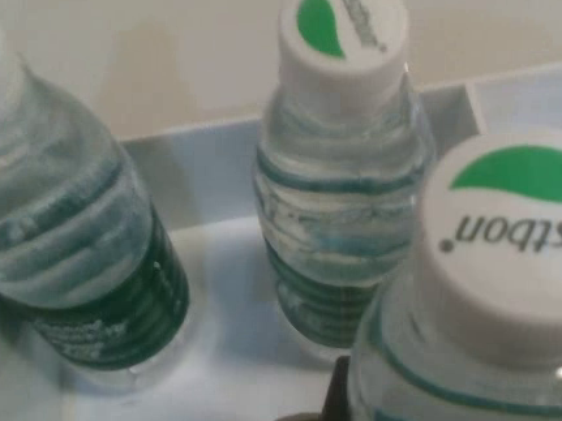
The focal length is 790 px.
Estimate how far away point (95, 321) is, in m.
0.272
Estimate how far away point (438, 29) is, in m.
0.431
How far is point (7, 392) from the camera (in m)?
0.282
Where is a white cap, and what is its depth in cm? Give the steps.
Position in the image: (343, 28)
Edges: (279, 44), (407, 44)
Size in pixels = 407 − 279 = 128 px
Actual size ≈ 3.0 cm
Depth = focal length × actual size ÷ size in pixels = 790 × 3.0 ÷ 128 = 18.5 cm
